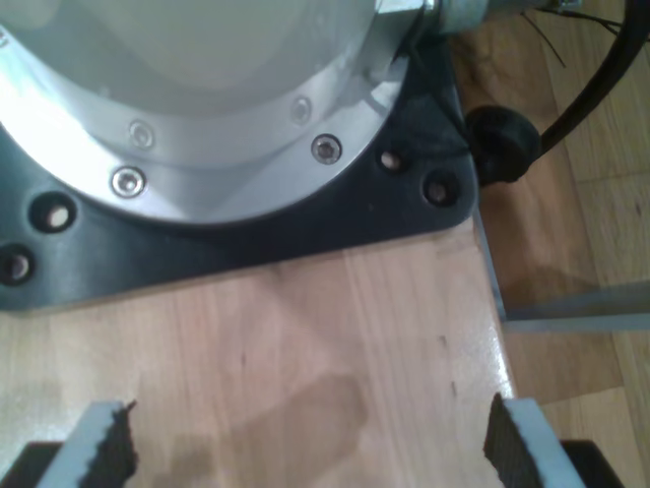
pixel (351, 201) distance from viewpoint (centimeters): 17.2
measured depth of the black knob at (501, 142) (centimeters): 18.9
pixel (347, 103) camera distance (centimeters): 13.0
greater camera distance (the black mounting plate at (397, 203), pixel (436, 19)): black mounting plate at (397, 203)
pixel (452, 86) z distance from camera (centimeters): 19.3
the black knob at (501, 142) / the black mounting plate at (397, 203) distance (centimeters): 3.6
